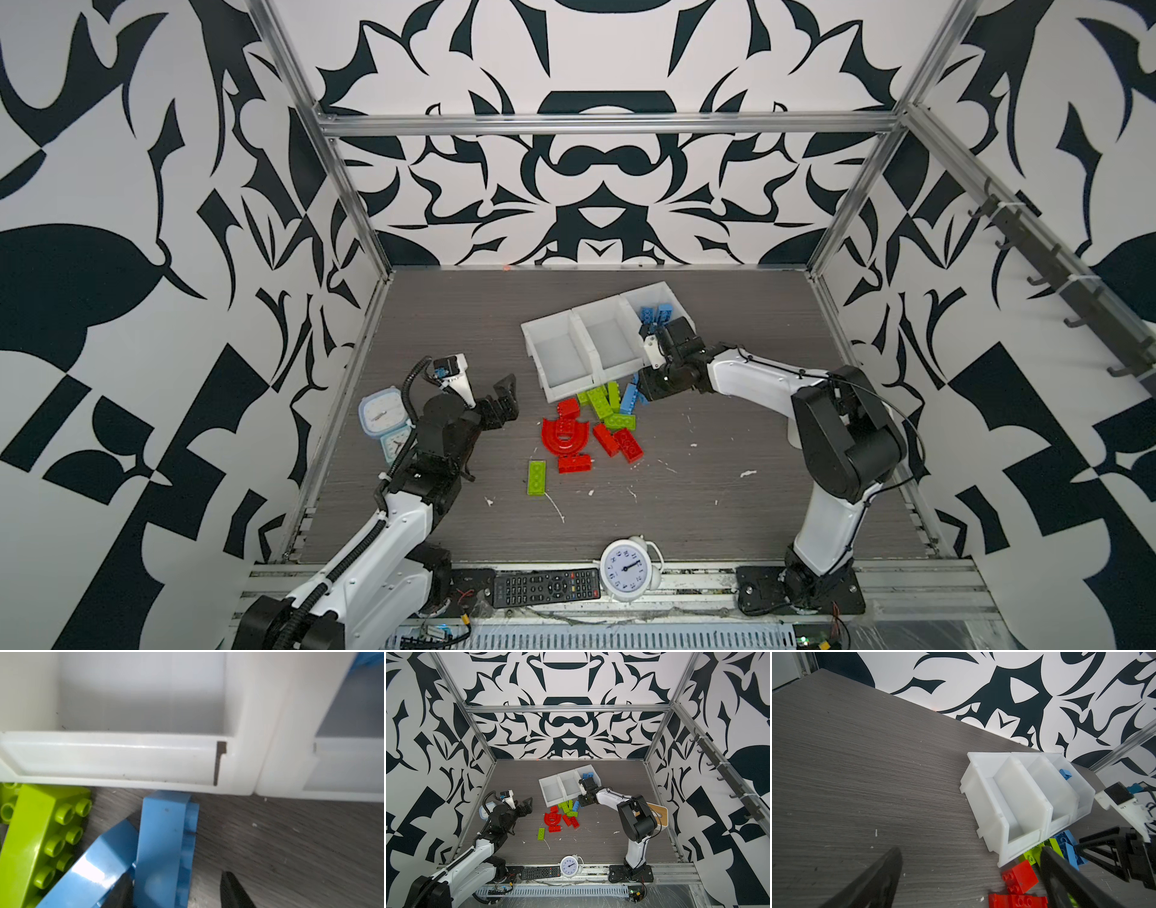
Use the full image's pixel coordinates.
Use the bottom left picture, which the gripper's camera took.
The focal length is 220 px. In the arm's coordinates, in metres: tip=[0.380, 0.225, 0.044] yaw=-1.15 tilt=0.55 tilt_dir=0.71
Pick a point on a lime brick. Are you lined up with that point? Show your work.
Lime brick: pixel (34, 852)
Where the gripper would land: (176, 882)
Error right in the image ≈ -0.067 m
Error up in the image ≈ 0.010 m
Image right, in the arm's axes = (cos(yaw), sin(yaw)) = (cos(-1.15), sin(-1.15)) = (0.408, -0.913)
Image up, in the arm's axes = (-sin(yaw), cos(yaw)) = (0.913, 0.408)
Move = error right × image right + error up × image up = -0.067 × (0.408, -0.913) + 0.010 × (0.913, 0.408) = (-0.018, 0.065) m
New position = tip + move = (0.380, 0.225) + (-0.018, 0.065) = (0.362, 0.290) m
Distance to move = √((-0.018)² + 0.065²) = 0.067 m
Lined up (within 0.02 m)? 0.067 ≥ 0.02, so no
